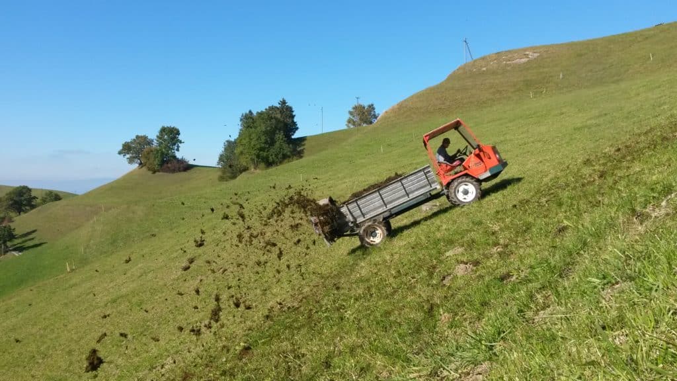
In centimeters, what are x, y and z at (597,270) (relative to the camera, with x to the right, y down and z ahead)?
(322, 100, 476)

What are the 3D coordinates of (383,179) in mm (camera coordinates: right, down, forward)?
(3267, -787, 27641)

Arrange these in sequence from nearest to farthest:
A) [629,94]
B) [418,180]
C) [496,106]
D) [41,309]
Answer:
[418,180] < [41,309] < [629,94] < [496,106]

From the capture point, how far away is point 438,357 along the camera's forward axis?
5.04 metres

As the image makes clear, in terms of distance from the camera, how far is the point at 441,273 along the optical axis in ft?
28.4

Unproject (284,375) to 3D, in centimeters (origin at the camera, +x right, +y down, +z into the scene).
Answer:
(-107, 367, 762)

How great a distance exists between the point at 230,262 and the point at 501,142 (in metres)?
21.4

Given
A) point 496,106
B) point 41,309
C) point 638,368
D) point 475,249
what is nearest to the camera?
point 638,368

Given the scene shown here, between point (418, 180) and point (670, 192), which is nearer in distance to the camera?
point (670, 192)

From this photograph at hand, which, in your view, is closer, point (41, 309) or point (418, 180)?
point (418, 180)

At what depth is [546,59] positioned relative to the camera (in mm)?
75750

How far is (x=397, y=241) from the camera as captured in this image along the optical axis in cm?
1327

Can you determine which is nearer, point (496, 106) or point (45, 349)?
point (45, 349)

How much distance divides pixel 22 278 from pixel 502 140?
163 ft

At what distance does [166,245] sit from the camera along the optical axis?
31750 millimetres

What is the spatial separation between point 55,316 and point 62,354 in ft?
26.4

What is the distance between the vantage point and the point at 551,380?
339 centimetres

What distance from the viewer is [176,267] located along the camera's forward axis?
23922mm

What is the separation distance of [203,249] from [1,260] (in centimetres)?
4835

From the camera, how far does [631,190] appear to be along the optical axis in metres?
7.98

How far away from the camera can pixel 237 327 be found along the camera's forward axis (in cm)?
1274

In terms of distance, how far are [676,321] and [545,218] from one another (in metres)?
6.23

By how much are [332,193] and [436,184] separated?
15665 millimetres
